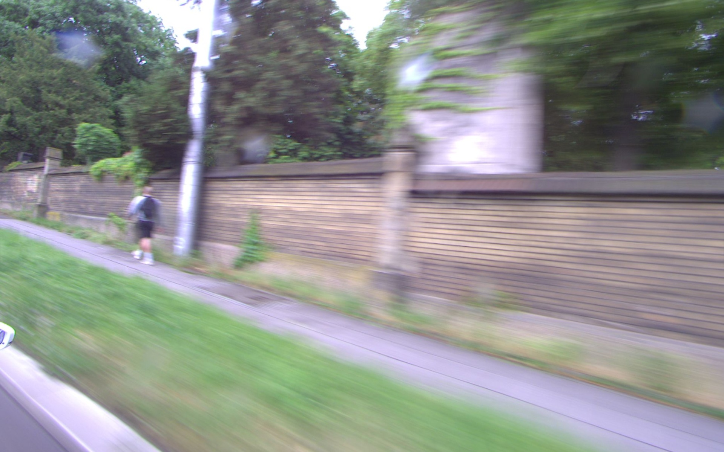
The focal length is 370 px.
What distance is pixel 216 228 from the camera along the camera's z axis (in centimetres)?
915

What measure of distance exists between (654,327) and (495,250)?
6.48 feet

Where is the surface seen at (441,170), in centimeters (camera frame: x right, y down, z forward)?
(130, -106, 625)

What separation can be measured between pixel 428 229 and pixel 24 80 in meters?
25.5

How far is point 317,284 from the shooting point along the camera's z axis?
23.2 feet

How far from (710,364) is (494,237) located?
2627 mm

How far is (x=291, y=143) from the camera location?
2013cm

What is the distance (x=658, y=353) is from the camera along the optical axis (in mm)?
4184

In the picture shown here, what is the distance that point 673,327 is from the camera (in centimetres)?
420

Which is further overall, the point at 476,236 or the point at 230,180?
the point at 230,180

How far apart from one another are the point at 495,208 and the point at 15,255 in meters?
7.83

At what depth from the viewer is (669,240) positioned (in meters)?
4.24

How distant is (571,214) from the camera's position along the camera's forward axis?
15.7ft

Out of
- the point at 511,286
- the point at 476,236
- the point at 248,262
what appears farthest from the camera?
the point at 248,262

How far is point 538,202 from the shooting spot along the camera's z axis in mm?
4997

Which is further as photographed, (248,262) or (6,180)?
(6,180)

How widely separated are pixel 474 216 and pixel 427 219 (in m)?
0.75

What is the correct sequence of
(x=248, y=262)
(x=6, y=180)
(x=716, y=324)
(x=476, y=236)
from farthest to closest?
(x=6, y=180) > (x=248, y=262) > (x=476, y=236) > (x=716, y=324)

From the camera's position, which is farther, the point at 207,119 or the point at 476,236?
the point at 207,119

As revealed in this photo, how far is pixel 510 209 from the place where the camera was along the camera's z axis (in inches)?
207

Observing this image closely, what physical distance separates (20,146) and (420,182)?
25858 mm

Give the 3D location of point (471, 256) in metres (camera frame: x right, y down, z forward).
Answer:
(1.60, 0.29, 5.51)

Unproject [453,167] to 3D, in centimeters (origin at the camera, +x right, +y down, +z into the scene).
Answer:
(148, -109, 610)
